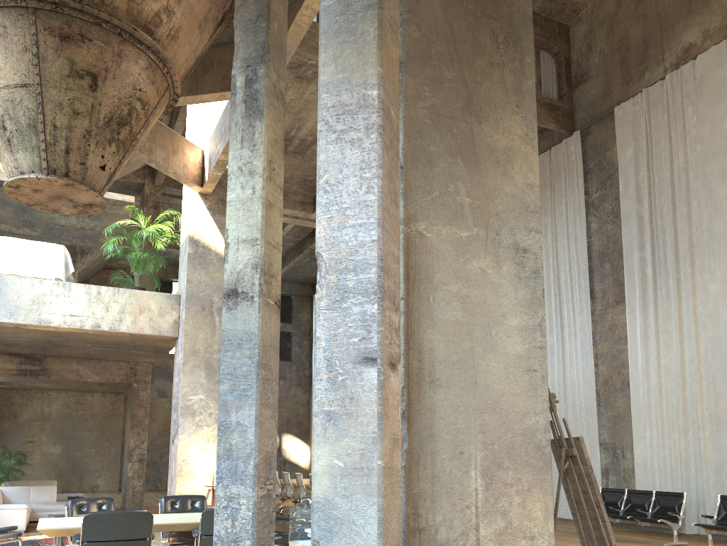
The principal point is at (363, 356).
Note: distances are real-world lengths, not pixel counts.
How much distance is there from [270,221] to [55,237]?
1120cm

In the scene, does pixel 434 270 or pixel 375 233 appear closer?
pixel 375 233

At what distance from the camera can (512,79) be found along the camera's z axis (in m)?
4.33

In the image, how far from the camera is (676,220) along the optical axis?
11679 millimetres

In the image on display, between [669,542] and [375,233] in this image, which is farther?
[669,542]

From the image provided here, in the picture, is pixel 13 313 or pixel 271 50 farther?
pixel 13 313

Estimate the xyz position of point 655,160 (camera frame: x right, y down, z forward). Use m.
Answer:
(5.69, -3.83, 12.14)

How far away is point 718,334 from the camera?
1074 centimetres

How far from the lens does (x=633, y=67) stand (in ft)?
42.7

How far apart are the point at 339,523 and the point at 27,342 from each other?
43.7 ft

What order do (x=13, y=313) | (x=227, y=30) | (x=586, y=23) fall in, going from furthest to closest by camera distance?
(x=586, y=23), (x=13, y=313), (x=227, y=30)

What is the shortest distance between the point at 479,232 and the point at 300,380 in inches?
979

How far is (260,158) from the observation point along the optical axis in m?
4.62

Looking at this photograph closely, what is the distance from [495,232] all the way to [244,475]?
2.34m

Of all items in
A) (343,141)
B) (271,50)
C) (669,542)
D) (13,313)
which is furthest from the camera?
(669,542)

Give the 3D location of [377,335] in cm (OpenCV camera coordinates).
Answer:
(6, -10, 271)

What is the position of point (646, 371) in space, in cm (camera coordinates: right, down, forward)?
(544, 27, 1199)

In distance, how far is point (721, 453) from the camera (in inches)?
414

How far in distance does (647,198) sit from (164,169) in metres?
9.00

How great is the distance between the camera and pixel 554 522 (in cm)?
395

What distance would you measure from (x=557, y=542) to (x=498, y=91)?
26.6ft

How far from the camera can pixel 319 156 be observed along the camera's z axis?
2.94 m

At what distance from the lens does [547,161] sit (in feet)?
49.1
